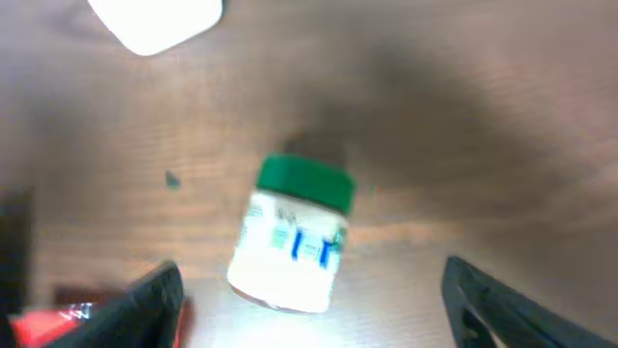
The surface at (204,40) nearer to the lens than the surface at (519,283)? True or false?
False.
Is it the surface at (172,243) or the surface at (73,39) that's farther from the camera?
The surface at (73,39).
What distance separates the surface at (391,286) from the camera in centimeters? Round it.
23 centimetres.
